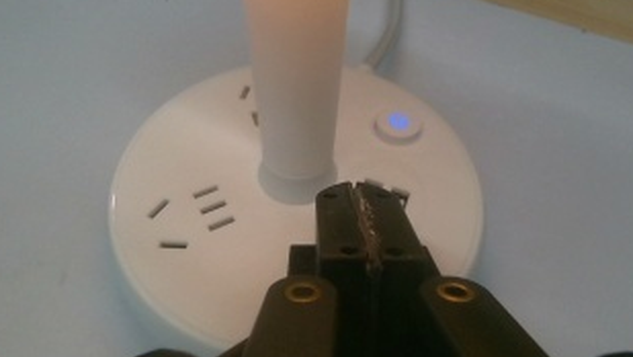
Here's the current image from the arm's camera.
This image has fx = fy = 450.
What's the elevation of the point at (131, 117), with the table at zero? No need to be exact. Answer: Roughly 0 mm
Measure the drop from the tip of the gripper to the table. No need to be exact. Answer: Roughly 44 mm
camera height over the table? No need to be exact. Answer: Roughly 140 mm
